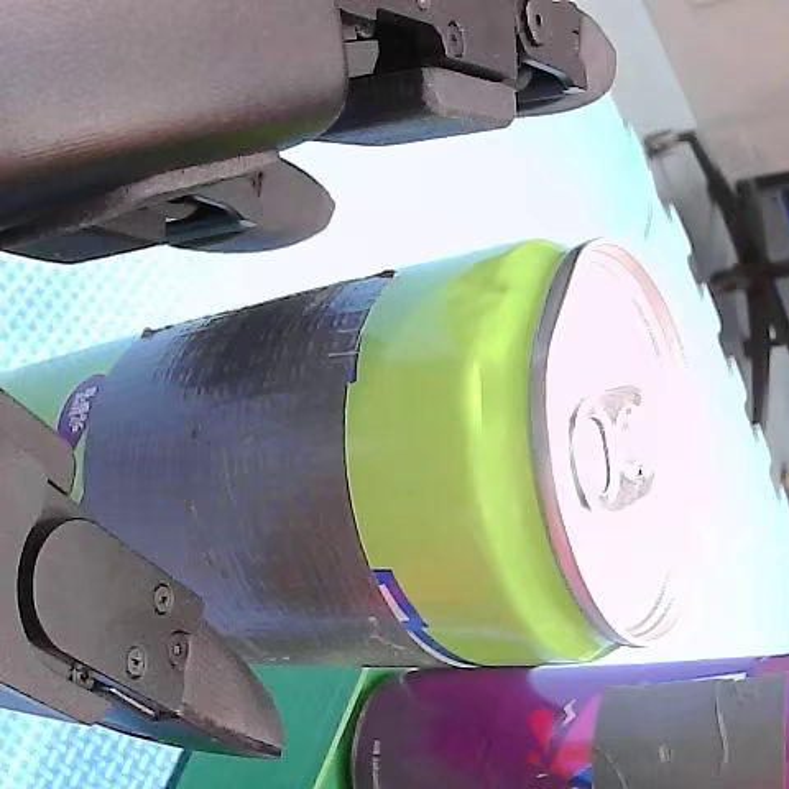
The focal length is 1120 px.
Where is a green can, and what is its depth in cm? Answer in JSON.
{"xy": [415, 467], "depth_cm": 13.1}
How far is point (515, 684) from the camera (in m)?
0.294
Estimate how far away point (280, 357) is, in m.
0.147
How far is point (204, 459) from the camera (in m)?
0.148
